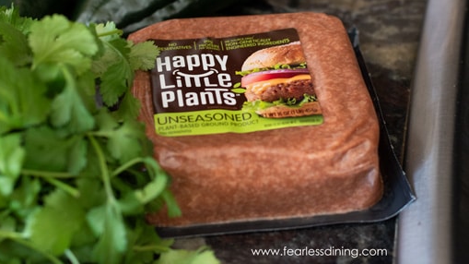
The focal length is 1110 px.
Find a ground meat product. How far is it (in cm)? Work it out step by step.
Pixel: (275, 153)
Endpoints: (160, 164), (374, 111)
Span in the image = √((374 - 160)² + (164 - 111)²) = 220 px
Actual span ≈ 12.2 cm
Distance from the camera = focal length × actual span / span in the image = 1110 × 12.2 / 220 = 61.6 cm
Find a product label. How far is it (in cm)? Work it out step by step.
Pixel: (233, 84)
Endpoints: (152, 88), (310, 80)
Span in the image = √((310 - 152)² + (88 - 80)²) = 158 px
Actual span ≈ 9.3 cm
Distance from the camera = focal length × actual span / span in the image = 1110 × 9.3 / 158 = 65.3 cm
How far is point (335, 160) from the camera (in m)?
0.608
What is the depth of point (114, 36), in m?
0.648
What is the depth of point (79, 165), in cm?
55.9
